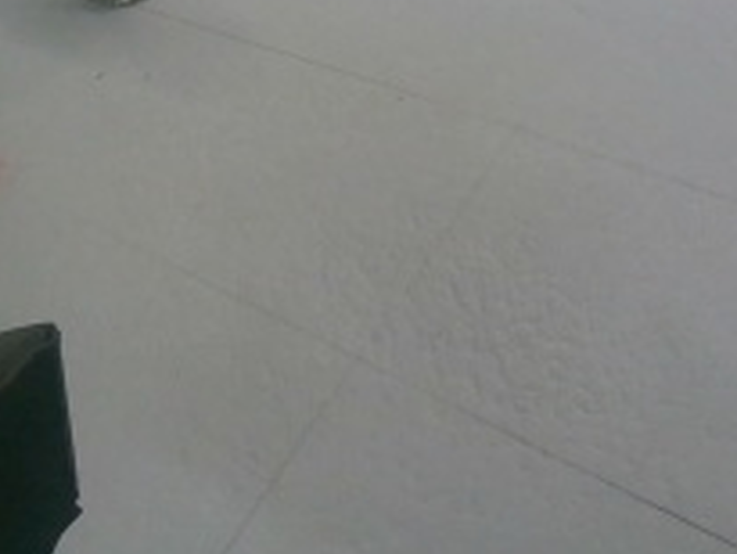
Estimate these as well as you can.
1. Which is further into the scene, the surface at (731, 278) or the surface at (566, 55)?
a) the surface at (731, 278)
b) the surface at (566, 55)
b) the surface at (566, 55)
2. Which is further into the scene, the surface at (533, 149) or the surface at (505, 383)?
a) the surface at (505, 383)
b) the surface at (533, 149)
b) the surface at (533, 149)
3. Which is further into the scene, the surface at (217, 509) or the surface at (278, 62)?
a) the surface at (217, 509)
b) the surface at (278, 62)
b) the surface at (278, 62)
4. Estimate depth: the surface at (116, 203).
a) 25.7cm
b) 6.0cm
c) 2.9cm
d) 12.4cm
a) 25.7cm
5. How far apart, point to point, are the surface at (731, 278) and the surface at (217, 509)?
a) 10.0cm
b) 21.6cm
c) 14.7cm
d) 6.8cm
c) 14.7cm
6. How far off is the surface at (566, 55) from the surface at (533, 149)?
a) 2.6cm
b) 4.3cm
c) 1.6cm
b) 4.3cm
